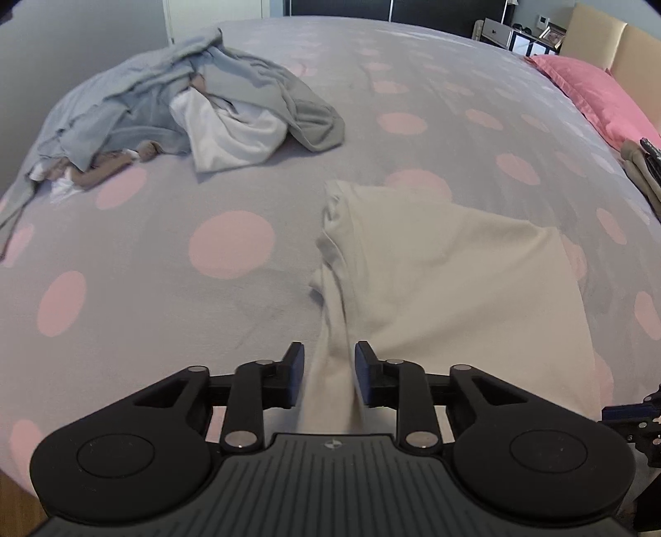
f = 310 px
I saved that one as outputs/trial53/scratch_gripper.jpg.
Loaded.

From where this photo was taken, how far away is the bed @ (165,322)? about 21.4 cm
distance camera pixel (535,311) about 22.2 cm
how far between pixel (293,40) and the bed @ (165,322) about 80.3 cm
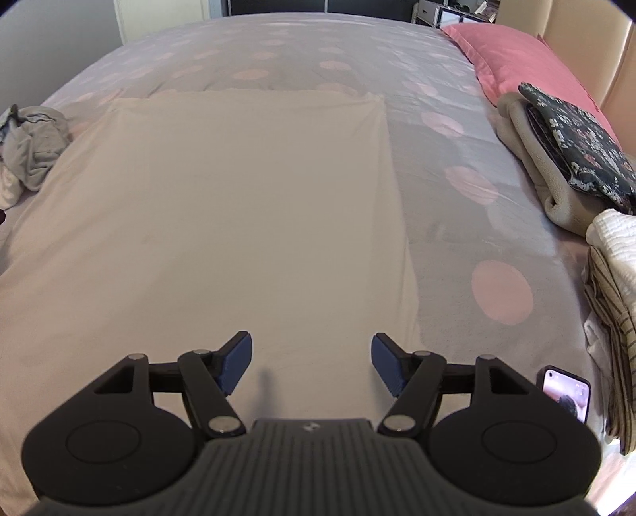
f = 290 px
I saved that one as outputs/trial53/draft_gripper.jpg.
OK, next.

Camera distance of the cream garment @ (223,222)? about 25.8 cm
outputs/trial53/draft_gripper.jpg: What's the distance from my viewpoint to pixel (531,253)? about 25.5 cm
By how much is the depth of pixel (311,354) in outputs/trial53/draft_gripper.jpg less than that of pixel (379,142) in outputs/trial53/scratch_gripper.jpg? 16.9 cm
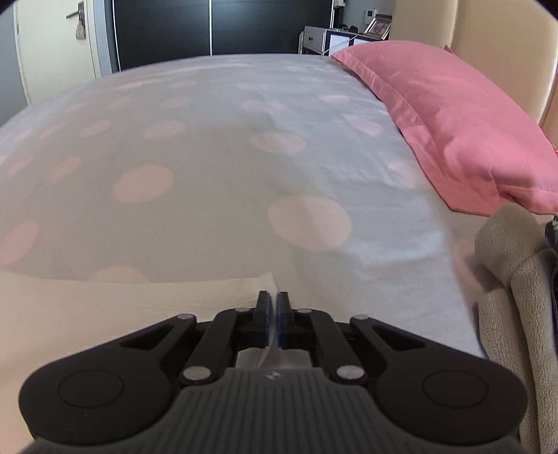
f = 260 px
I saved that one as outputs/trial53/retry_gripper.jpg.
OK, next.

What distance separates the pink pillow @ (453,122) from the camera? about 30.3 cm
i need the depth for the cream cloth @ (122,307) about 15.5 cm
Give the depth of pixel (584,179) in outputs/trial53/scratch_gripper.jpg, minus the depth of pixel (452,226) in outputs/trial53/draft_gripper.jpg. 16.9 cm
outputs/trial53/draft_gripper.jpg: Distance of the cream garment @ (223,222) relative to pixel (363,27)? about 104.2 cm
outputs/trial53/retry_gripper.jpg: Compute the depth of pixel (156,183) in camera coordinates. about 25.3 cm
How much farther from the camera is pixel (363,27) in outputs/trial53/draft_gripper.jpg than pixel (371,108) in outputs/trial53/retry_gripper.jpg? 35.3 cm
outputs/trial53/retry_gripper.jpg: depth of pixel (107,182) about 25.4 cm
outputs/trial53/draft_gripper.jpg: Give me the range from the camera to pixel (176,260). about 23.3 cm
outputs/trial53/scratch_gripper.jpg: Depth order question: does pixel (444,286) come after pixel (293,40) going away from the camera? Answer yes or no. no
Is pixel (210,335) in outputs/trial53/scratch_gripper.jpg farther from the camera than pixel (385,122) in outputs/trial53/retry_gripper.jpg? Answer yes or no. no
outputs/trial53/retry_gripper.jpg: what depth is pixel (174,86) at about 53.2 cm
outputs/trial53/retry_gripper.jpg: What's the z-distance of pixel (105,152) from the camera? about 30.6 cm
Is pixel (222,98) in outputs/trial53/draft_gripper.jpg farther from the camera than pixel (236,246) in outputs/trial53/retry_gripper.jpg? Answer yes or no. yes
